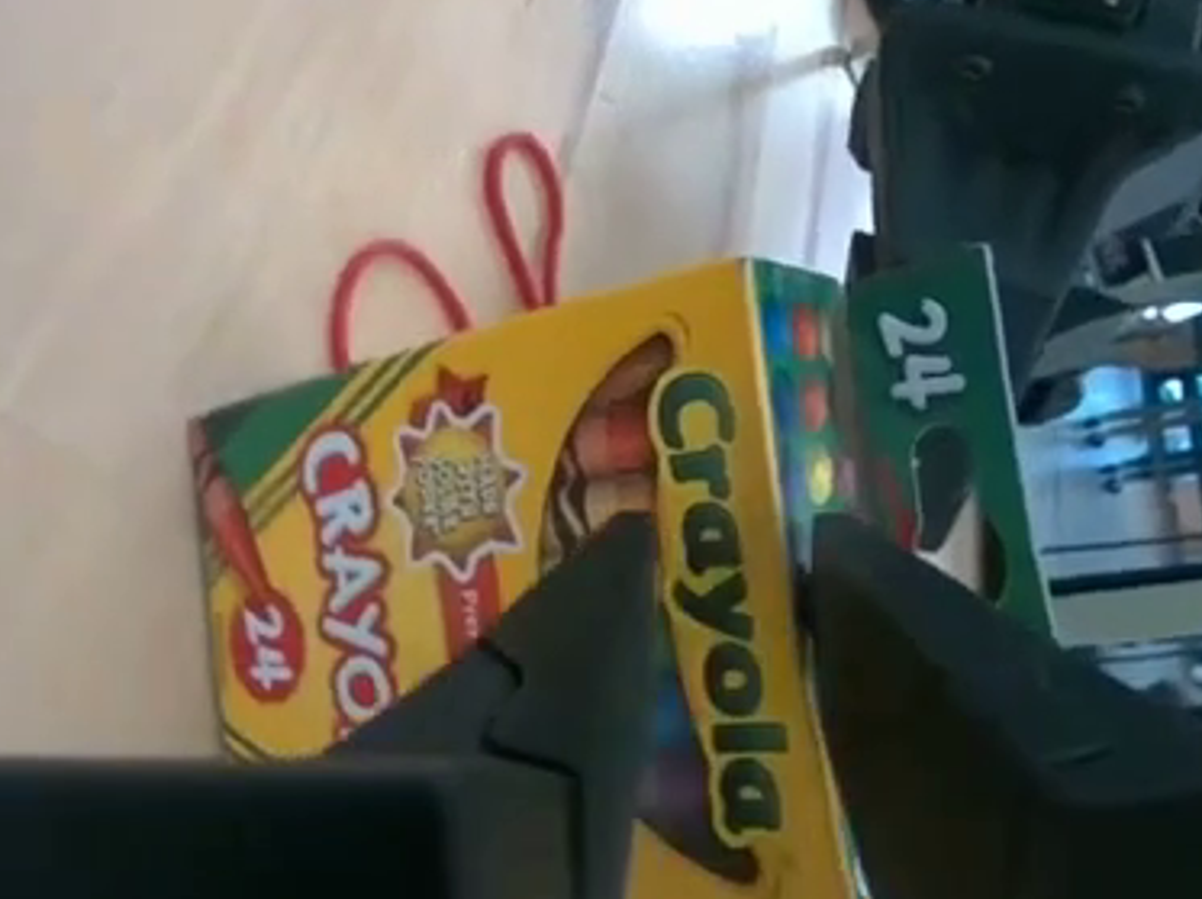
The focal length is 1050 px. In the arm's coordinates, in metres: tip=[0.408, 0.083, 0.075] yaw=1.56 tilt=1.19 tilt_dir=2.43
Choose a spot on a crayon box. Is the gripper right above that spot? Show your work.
Crayon box: pixel (404, 481)
Where the gripper would land: (466, 593)
Error right in the image: about -0.006 m
Error up in the image: about 0.014 m
Image right, in the arm's axes = (cos(yaw), sin(yaw)) = (cos(1.56), sin(1.56)) = (0.011, 1.000)
Image up, in the arm's axes = (-sin(yaw), cos(yaw)) = (-1.000, 0.011)
Move = error right * image right + error up * image up = -0.006 * (0.011, 1.000) + 0.014 * (-1.000, 0.011) = (-0.014, -0.006) m
New position = tip + move = (0.408, 0.083) + (-0.014, -0.006) = (0.394, 0.077) m
Distance to move = sqrt((-0.014)^2 + (-0.006)^2) = 0.015 m
Lined up (within 0.02 m)? 0.015 < 0.02, so yes
